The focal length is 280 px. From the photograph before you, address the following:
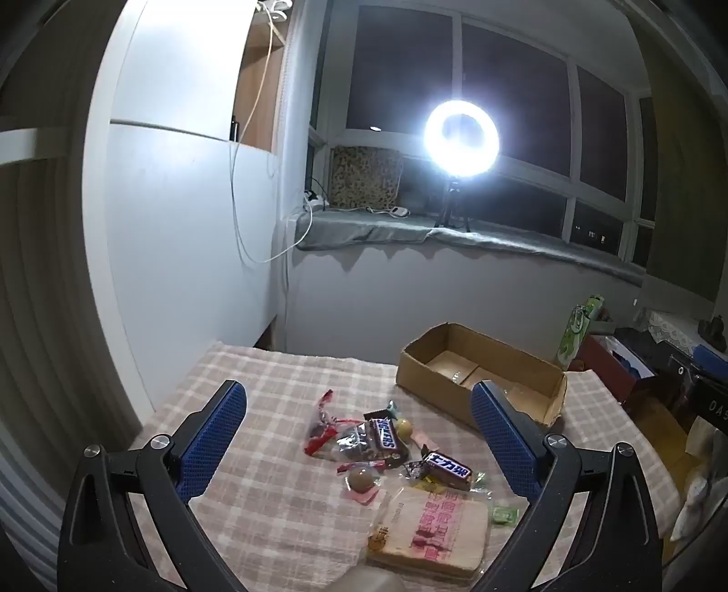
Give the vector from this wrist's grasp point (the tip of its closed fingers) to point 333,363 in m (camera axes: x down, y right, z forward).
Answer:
(0.070, -0.044, 0.353)

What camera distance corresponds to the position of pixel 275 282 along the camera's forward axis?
859 millimetres

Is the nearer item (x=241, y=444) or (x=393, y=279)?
(x=241, y=444)

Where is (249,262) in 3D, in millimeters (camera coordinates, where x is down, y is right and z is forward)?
(-101, -271, 655)

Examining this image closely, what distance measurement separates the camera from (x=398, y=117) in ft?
4.268

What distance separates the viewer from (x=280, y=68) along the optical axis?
60.8 centimetres

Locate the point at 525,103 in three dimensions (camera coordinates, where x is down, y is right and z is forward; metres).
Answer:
(-1.244, 1.038, 1.176)

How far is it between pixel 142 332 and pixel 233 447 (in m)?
0.198

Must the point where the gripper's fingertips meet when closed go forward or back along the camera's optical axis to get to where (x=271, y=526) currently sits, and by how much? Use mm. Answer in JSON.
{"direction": "forward", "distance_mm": 71}

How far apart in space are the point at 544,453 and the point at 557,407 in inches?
13.96

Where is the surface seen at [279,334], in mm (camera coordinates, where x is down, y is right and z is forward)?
(108, -277, 953)

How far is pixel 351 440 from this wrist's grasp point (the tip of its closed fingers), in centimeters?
21.4

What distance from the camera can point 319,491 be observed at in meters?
0.251

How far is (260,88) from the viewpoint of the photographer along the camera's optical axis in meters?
0.633

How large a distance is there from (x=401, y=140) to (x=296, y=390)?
1.401 metres

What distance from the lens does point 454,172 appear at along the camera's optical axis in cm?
83.0

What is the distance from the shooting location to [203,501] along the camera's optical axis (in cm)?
21.0

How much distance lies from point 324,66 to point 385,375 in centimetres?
162.7

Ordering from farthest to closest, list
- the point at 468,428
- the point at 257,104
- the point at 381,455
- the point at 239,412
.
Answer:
the point at 257,104 > the point at 468,428 > the point at 381,455 > the point at 239,412

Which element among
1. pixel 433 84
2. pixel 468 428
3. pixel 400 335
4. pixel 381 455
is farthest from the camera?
pixel 433 84

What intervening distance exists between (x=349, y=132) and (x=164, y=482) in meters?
1.604

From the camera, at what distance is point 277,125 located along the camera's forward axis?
693mm

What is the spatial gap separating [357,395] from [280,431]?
0.132 meters

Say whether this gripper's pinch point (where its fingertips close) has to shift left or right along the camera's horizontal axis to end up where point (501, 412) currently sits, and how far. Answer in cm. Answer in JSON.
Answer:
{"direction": "right", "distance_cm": 4.9}

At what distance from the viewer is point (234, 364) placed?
1.491 feet

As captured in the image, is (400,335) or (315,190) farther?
(315,190)

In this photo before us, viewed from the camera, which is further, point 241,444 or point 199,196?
point 199,196
